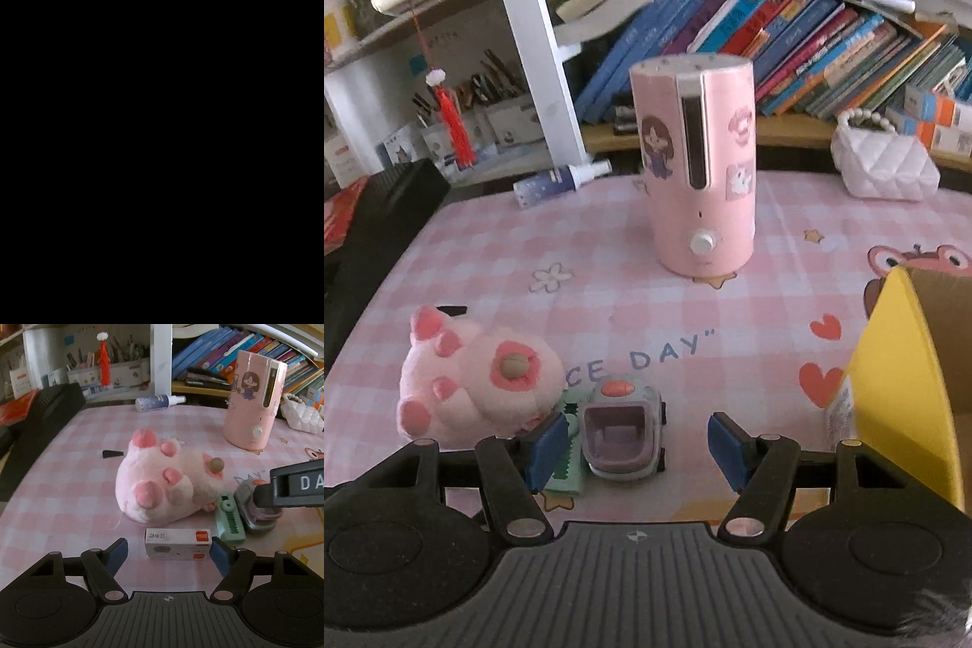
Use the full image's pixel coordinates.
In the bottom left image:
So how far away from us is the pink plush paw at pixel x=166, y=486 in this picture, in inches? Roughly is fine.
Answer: Estimated at 6 inches.
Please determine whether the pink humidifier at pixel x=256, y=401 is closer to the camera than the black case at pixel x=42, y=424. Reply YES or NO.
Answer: YES
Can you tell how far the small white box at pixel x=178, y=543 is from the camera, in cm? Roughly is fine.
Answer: I'd estimate 15 centimetres.
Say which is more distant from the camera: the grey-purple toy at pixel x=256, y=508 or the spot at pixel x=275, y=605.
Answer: It would be the grey-purple toy at pixel x=256, y=508.
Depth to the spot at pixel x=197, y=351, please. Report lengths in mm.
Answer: About 408 millimetres from the camera.
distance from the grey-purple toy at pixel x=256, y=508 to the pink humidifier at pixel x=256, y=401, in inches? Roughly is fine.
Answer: It's about 7 inches.
